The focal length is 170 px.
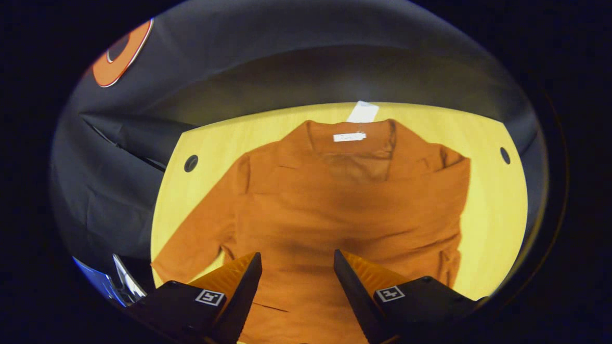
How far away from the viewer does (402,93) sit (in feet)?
0.932

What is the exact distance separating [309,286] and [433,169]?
285 millimetres

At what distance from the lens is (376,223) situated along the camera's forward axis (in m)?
0.207

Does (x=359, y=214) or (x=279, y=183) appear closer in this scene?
(x=359, y=214)

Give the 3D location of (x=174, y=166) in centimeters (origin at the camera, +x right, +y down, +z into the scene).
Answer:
(-40.2, -2.8, 39.8)

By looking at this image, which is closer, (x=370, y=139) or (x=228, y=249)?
(x=228, y=249)

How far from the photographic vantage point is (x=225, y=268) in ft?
0.316

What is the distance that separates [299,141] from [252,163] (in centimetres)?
10.4

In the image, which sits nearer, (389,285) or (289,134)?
(389,285)

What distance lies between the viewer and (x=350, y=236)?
20.8 centimetres

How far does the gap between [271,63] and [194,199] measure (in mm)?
358

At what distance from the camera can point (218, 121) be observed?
1.391ft

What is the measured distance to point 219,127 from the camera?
41.8 cm

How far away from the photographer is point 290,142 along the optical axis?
0.997 feet

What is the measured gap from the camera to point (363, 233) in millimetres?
205

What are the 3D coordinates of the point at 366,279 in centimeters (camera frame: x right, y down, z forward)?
(4.2, 8.0, 8.5)

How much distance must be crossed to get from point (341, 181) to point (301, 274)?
17.3 centimetres
